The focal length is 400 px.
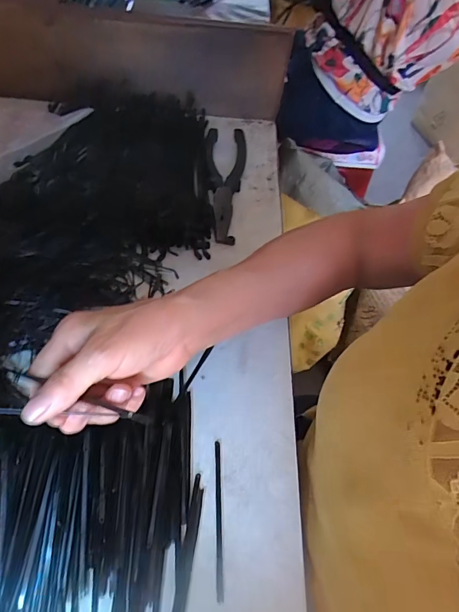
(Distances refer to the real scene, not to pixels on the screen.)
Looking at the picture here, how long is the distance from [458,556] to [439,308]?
0.121 m

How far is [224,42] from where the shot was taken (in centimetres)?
47.6

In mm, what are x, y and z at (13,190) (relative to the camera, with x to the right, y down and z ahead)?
(-206, -111, 372)

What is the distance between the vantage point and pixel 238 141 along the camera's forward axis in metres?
0.504

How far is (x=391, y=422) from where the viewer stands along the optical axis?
23.0 centimetres

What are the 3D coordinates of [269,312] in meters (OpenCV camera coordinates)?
(0.032, 0.005, 0.327)

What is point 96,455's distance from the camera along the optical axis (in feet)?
0.946

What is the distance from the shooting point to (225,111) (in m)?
0.551

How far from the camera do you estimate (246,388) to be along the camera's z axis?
1.122 ft

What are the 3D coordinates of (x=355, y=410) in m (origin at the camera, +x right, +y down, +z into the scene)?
(0.079, 0.065, 0.256)

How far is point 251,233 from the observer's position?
444mm

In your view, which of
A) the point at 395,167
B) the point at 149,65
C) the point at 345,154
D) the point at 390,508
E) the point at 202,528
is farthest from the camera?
the point at 395,167

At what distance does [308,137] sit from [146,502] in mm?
843

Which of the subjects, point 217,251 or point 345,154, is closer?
point 217,251

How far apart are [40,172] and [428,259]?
340 mm

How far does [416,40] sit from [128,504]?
0.854 m

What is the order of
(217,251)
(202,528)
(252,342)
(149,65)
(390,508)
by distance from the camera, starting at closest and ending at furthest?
(390,508) < (202,528) < (252,342) < (217,251) < (149,65)

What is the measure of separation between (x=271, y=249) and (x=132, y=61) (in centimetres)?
36.0

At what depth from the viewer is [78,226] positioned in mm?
386

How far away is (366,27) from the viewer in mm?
728

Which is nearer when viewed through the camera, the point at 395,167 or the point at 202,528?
the point at 202,528

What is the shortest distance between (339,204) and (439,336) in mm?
598

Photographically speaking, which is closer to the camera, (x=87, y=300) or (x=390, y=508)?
(x=390, y=508)
